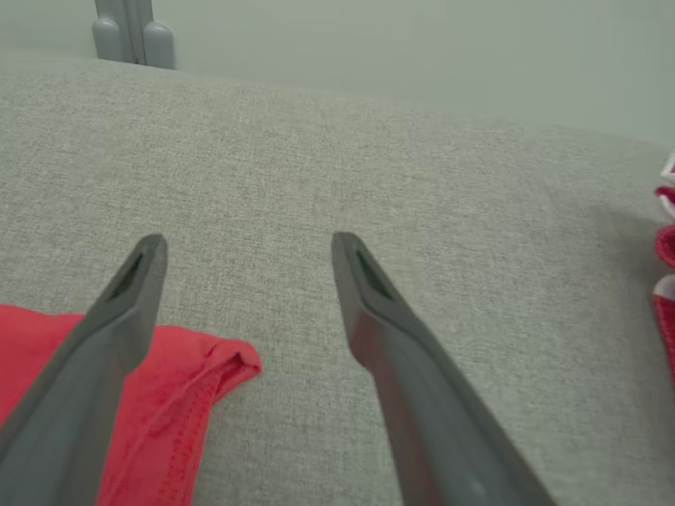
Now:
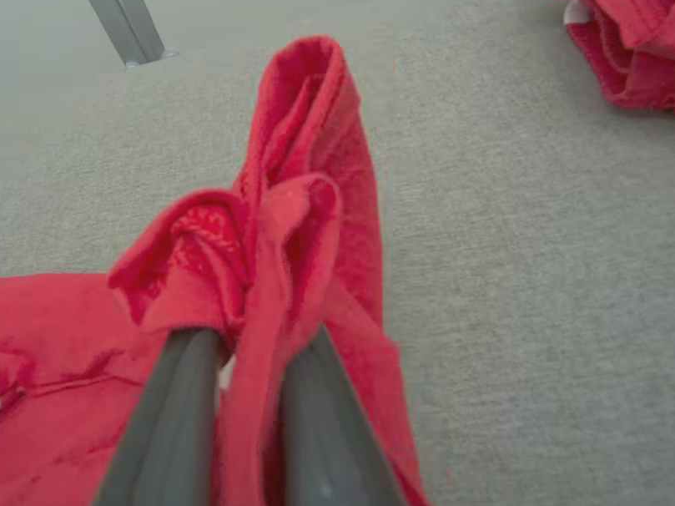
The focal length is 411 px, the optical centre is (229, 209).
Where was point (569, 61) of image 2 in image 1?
[649, 353]
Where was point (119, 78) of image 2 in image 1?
[75, 89]
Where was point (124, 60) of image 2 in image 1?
[95, 11]
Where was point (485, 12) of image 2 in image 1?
[559, 214]
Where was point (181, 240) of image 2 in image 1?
moved
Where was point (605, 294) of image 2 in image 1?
out of view
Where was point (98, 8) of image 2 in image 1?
out of view
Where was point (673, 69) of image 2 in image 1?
out of view
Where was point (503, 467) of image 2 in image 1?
out of view
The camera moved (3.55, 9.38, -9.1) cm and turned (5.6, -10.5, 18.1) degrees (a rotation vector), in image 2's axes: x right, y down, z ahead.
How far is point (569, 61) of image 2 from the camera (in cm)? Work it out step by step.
Match in image 1: (649, 353)
Lens distortion: too large to triangulate
Depth ≈ 21.8 cm
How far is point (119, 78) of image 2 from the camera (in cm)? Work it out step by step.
Match in image 1: (75, 89)
Lens distortion: small
Corrected for the turn = (75, 89) rotated by (-5.6, 10.5, -18.1) degrees = (136, 174)
Shift in y = 174 − 78 = 96 px
Pixels from centre = 174 − 209 = -35 px
Depth = (focal length × move down − pixels from centre × move ahead) / shift = (411 × 9.38 − (-35) × (-9.1)) / 96 = (3855.18 − 318.5) / 96 = 3536.68 / 96 = 36.8 cm
